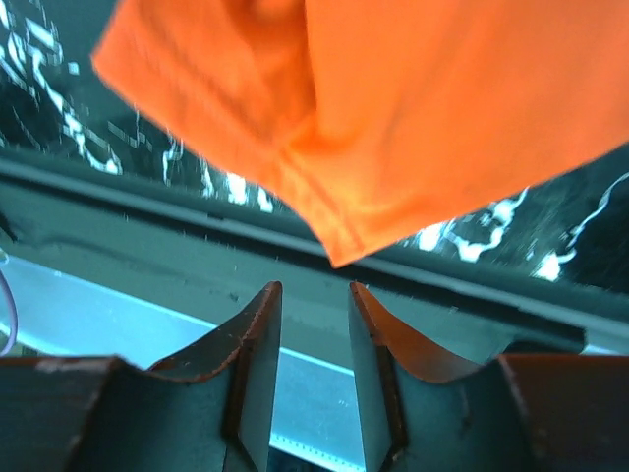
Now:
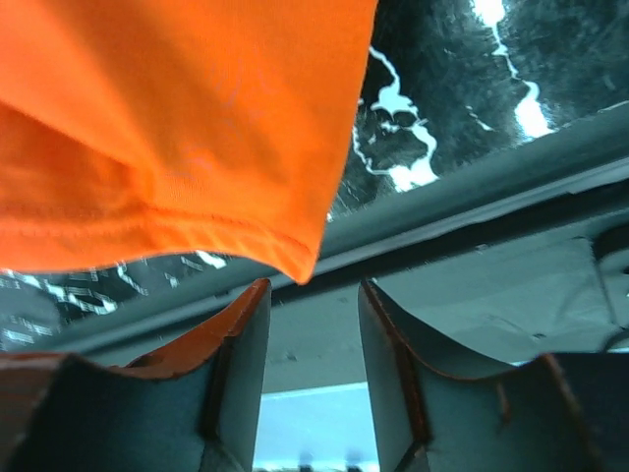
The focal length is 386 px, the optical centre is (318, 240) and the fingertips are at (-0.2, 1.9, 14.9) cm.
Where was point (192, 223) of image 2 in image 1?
[296, 176]
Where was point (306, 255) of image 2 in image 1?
[357, 250]
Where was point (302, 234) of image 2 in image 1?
[369, 239]
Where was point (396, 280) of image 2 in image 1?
[383, 297]
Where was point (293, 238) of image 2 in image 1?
[358, 236]
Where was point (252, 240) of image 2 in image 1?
[323, 214]
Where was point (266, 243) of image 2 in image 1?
[332, 223]
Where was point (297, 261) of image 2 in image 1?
[344, 248]
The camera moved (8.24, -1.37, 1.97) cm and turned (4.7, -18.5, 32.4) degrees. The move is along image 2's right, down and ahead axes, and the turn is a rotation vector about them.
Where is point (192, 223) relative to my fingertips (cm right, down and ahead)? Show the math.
Same point in image 1: (296, 176)
Lens distortion: small
Corrected for the turn = (296, 176) rotated by (-4.7, 18.5, -32.4) degrees = (393, 193)
Shift in x = 393 − 192 = 201 px
Pixels from centre = 393 − 318 = 75 px
Depth = (focal length × move right − pixels from centre × move ahead) / shift = (386 × 8.24 − 75 × 1.97) / 201 = (3180.64 − 147.75) / 201 = 3032.89 / 201 = 15.1 cm
Right of the camera = (x − centre x) × depth / focal length = (192 − 318) × 15.1 / 386 = -4.9 cm
Down from the camera = (y − centre y) × depth / focal length = (223 − 240) × 15.1 / 386 = -0.7 cm
Offset = (right, down, depth) − fingertips = (-4.9, -0.7, 15.1) − (-0.2, 1.9, 14.9) = (-4.7, -2.6, 0.2) cm
Is that point where the fingertips would close? no
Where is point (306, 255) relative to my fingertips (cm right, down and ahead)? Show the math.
Same point in image 1: (357, 250)
Lens distortion: small
Corrected for the turn = (357, 250) rotated by (-4.7, 18.5, -32.4) degrees = (494, 221)
Shift in x = 494 − 306 = 188 px
Pixels from centre = 494 − 318 = 176 px
Depth = (focal length × move right − pixels from centre × move ahead) / shift = (386 × 8.24 − 176 × 1.97) / 188 = (3180.64 − 346.72) / 188 = 2833.92 / 188 = 15.1 cm
Right of the camera = (x − centre x) × depth / focal length = (306 − 318) × 15.1 / 386 = -0.5 cm
Down from the camera = (y − centre y) × depth / focal length = (255 − 240) × 15.1 / 386 = 0.6 cm
Offset = (right, down, depth) − fingertips = (-0.5, 0.6, 15.1) − (-0.2, 1.9, 14.9) = (-0.3, -1.3, 0.2) cm
Is that point where the fingertips would close? maybe
